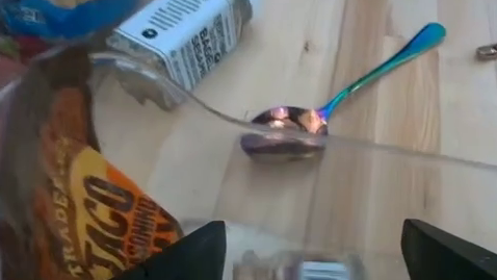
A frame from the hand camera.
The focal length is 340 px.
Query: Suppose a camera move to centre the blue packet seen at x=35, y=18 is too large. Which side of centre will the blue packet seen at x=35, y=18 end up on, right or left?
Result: Right
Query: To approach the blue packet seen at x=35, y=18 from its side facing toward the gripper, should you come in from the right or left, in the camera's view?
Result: Right
